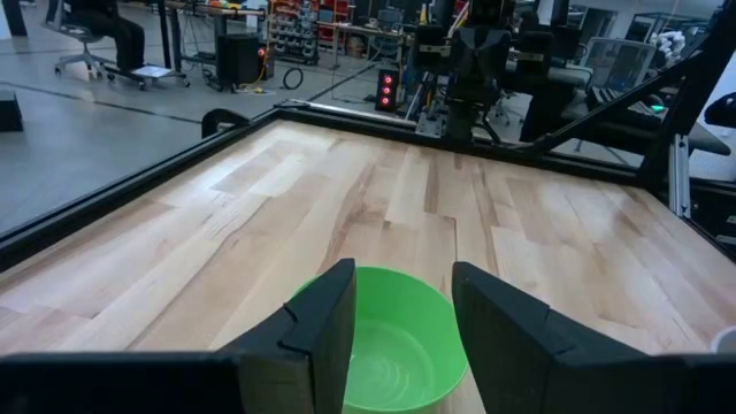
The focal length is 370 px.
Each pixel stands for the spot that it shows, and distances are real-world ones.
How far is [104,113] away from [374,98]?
220.1cm

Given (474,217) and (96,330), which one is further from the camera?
(474,217)

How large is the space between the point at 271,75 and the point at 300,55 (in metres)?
0.405

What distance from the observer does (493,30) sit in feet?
1.560

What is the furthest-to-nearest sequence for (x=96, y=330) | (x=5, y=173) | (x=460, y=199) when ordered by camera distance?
1. (x=5, y=173)
2. (x=460, y=199)
3. (x=96, y=330)

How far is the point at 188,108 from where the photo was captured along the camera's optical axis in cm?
302.9

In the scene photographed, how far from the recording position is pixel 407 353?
255 mm

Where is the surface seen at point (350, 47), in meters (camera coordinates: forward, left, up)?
(3.946, 0.224, 1.735)

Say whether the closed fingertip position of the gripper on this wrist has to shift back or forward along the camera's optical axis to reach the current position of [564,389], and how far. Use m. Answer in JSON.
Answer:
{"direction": "back", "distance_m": 0.054}

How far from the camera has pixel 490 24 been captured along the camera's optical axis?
1.577 feet

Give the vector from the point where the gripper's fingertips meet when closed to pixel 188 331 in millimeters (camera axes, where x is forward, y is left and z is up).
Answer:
(153, 140, -67)

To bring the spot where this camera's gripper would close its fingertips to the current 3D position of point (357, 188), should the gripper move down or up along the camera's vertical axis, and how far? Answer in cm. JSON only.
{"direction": "up", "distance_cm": 4.9}

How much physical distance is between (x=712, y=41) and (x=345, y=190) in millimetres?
646

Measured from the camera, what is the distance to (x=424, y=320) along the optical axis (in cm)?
26.2

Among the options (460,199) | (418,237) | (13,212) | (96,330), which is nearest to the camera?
(96,330)

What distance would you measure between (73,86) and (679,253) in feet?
13.172

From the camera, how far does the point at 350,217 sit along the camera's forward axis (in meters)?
0.423

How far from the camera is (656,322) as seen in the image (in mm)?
339

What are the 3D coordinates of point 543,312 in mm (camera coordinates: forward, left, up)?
(73, -34, -20)

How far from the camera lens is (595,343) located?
0.201 feet

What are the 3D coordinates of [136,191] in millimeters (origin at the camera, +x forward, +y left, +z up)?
(399, 254, 21)

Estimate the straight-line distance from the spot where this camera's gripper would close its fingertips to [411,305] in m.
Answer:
0.169

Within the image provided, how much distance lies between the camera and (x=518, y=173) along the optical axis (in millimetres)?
605

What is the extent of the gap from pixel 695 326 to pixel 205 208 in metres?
0.494

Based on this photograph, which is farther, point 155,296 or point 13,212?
point 13,212

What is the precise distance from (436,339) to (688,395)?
0.227 meters

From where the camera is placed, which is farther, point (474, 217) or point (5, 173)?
point (5, 173)
